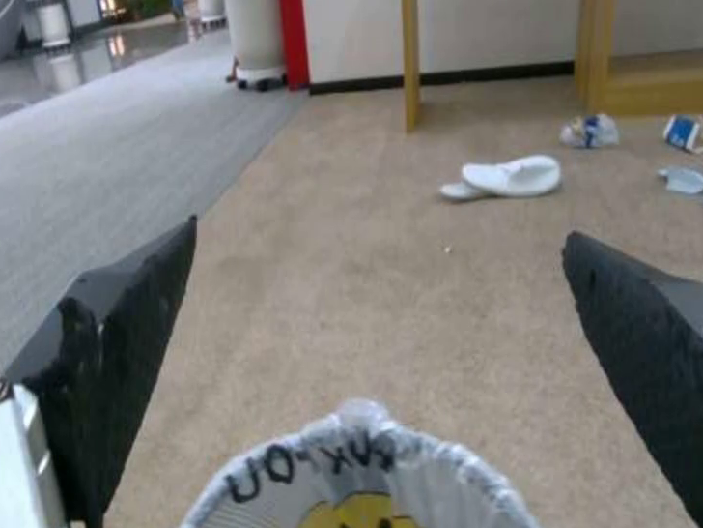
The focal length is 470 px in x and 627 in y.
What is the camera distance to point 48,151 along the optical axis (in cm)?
216.3

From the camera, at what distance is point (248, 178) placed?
156.3 centimetres

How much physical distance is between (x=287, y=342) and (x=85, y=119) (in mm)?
2315

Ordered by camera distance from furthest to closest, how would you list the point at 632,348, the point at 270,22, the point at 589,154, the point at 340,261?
1. the point at 270,22
2. the point at 589,154
3. the point at 340,261
4. the point at 632,348

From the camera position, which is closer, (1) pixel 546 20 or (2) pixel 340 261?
(2) pixel 340 261

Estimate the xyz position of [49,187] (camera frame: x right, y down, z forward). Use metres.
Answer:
(-1.138, -0.218, 1.756)

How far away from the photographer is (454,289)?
0.944m

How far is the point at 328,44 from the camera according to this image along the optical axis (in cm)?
227.7

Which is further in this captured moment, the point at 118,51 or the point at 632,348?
the point at 118,51

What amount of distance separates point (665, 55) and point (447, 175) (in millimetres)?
1053

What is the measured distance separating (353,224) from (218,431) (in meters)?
0.588

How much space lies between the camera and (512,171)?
4.013 feet

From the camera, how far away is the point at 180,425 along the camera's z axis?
0.752 metres

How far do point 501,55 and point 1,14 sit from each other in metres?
6.199

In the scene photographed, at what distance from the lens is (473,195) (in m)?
1.244

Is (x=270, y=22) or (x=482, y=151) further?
(x=270, y=22)

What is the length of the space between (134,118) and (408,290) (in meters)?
2.062

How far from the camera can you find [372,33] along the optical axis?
222.1 centimetres

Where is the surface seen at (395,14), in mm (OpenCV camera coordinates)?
(209, -867, 2175)

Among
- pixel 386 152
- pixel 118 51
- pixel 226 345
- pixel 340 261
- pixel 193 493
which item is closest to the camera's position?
pixel 193 493

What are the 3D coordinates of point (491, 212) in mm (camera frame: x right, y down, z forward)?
(349, -97, 1175)

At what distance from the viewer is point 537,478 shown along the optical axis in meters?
0.606

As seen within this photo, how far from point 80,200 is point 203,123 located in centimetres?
75.5
